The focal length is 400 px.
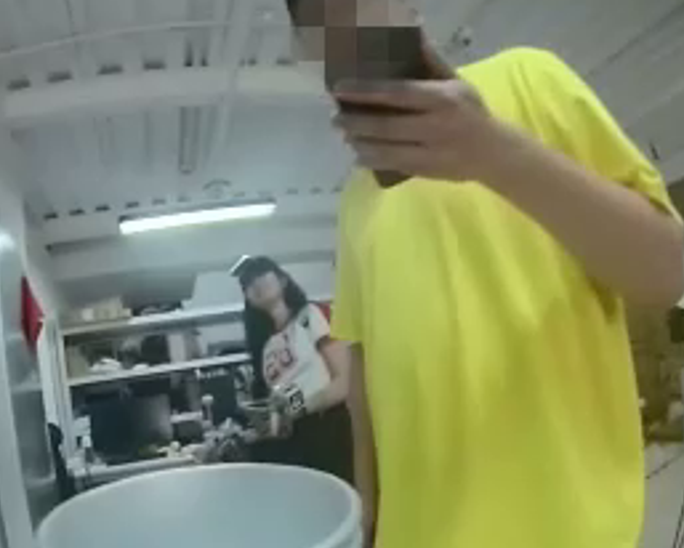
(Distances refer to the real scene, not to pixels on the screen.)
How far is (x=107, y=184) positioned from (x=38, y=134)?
0.830 meters

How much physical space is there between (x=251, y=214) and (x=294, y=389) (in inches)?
84.64

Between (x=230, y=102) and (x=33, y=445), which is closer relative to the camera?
(x=33, y=445)

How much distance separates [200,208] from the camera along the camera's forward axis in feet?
9.548

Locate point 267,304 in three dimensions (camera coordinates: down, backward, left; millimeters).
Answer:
(106, -1471, 266)

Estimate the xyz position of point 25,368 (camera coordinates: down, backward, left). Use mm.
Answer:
(154, -604, 606)

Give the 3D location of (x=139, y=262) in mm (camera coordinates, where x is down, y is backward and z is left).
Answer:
(-194, -3586, 1891)

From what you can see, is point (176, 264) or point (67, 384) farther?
point (176, 264)

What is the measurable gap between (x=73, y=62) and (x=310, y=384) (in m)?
2.019

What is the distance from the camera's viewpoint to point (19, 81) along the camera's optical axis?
1.715m

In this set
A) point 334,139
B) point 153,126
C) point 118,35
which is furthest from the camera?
point 334,139

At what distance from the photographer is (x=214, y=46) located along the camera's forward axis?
6.877 feet

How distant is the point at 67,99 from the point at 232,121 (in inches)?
44.17

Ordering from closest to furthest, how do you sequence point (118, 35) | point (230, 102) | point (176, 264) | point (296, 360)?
point (296, 360) → point (118, 35) → point (230, 102) → point (176, 264)

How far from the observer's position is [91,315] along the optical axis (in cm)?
284.2

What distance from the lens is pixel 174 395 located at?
312.4cm

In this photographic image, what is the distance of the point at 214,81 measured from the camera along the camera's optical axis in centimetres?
218.3

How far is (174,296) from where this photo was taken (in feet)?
13.017

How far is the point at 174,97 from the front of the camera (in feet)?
6.831

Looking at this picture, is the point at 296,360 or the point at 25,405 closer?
the point at 25,405

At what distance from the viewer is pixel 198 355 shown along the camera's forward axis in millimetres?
3362

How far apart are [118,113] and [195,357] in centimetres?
210.7

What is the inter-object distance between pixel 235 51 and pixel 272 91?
1.535ft
